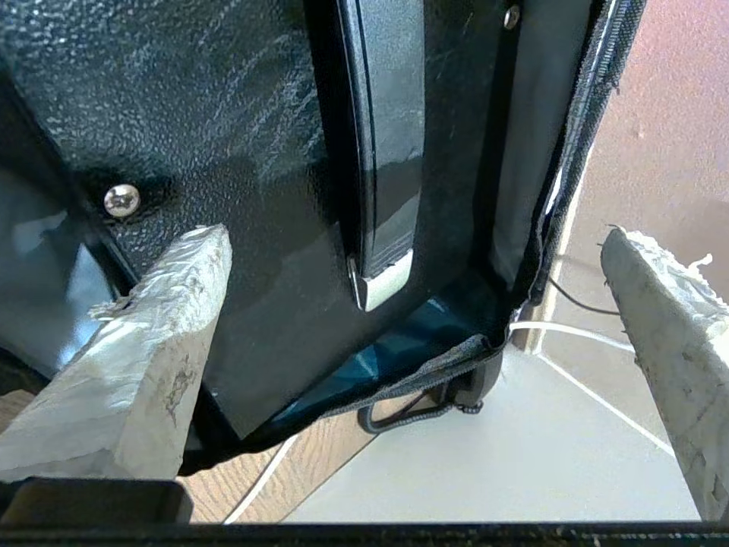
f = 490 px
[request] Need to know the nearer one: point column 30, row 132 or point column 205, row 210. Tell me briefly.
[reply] That's point column 30, row 132.
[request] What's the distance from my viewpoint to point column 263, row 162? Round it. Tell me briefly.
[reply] It's 0.14m away.
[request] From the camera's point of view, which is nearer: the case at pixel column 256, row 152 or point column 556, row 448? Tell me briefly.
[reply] The case at pixel column 256, row 152 is closest.
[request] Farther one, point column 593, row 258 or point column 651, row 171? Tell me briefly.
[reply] Point column 593, row 258 is farther.
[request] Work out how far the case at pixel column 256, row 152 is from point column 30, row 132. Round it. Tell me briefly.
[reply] Approximately 0.05m.
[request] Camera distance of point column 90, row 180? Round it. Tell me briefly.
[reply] It's roughly 0.11m from the lens.
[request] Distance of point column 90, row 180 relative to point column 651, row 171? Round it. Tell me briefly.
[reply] Around 0.41m.
